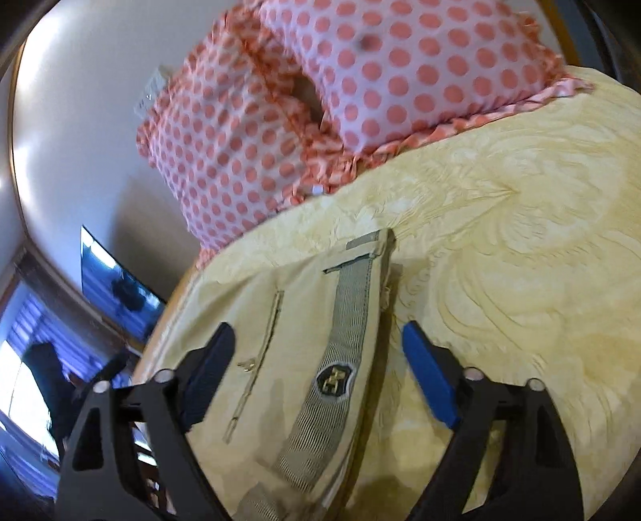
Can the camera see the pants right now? Yes
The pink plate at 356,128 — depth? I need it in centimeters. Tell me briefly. I can't answer that: there isn't a pink plate in the photo.
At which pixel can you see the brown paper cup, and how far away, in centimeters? I don't see a brown paper cup.
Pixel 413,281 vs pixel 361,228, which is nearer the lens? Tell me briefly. Pixel 413,281 is the nearer one.
